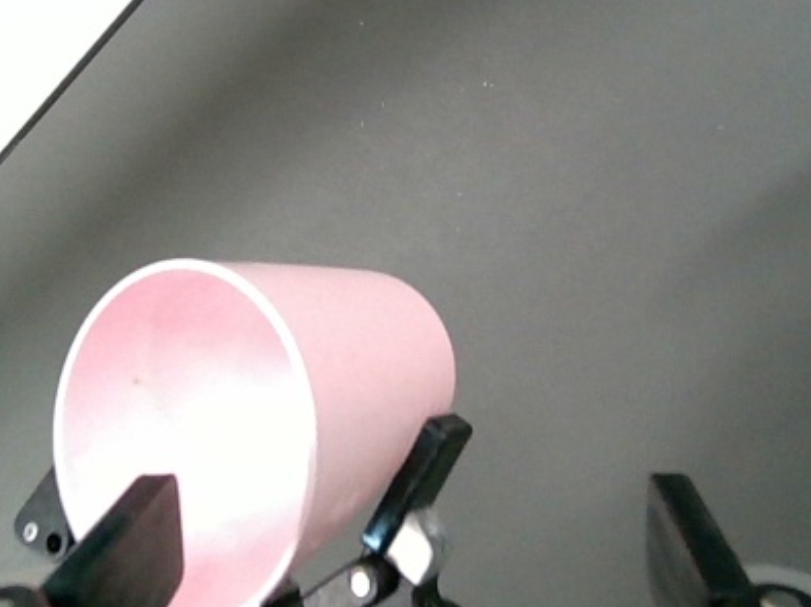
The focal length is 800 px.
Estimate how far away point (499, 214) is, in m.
0.564
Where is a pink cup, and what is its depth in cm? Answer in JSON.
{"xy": [274, 384], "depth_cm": 21.7}
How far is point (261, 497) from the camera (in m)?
0.205
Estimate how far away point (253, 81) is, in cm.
61.7
